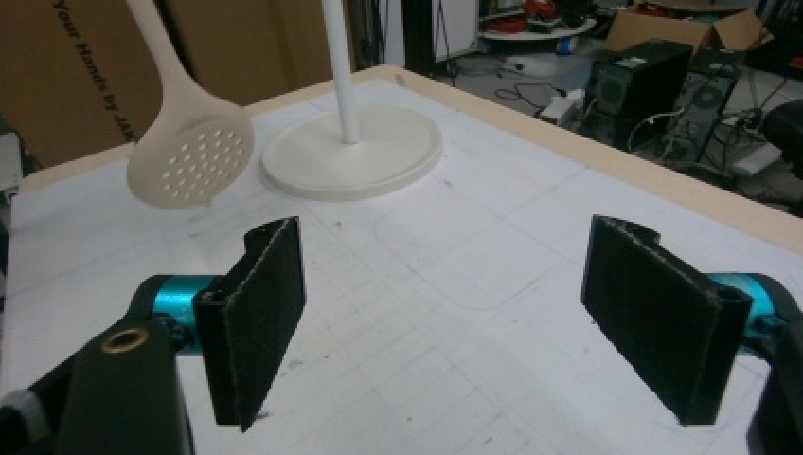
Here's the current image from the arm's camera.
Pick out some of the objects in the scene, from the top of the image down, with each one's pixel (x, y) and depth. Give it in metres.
1. open cardboard box: [694, 23], 2.159 m
2. brown cardboard box: [243, 52], 1.721 m
3. black computer tower: [713, 74], 1.413 m
4. brown cardboard box: [78, 78], 1.529 m
5. black computer tower: [624, 90], 1.530 m
6. beige slotted spoon: [197, 143], 0.289 m
7. white round stand: [396, 146], 0.468 m

